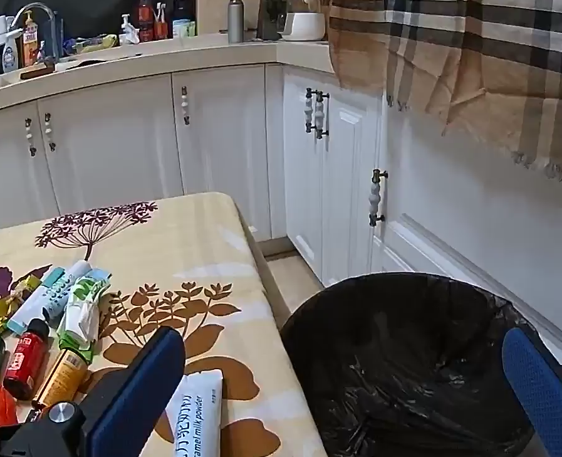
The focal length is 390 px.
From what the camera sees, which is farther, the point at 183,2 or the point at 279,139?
the point at 183,2

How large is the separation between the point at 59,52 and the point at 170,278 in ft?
4.863

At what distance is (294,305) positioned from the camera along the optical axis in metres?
1.229

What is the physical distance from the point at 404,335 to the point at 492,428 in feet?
0.538

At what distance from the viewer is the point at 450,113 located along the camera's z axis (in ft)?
1.364

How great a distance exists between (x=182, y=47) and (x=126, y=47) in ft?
0.836

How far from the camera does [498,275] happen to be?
47.6cm

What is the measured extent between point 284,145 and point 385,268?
2.089 feet

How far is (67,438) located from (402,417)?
0.382 meters

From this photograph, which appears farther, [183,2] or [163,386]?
[183,2]

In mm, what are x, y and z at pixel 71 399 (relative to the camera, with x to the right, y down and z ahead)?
(-148, 114, 217)

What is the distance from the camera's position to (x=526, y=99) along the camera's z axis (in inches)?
12.60

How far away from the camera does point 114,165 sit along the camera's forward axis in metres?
1.127

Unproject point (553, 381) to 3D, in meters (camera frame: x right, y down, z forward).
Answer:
(0.064, 0.038, 0.071)

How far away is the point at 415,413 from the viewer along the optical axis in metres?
0.356

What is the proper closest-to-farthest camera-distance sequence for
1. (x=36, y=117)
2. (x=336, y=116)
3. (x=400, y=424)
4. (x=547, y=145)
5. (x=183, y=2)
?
(x=547, y=145), (x=400, y=424), (x=336, y=116), (x=36, y=117), (x=183, y=2)

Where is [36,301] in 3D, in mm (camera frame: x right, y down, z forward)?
(-229, 66, 300)

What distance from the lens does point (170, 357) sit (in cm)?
10.2

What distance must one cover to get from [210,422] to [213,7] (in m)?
1.677

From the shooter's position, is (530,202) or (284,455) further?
(530,202)

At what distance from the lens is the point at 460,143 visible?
502 mm

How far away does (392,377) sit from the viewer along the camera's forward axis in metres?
0.424

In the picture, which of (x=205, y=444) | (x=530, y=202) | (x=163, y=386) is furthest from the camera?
(x=530, y=202)
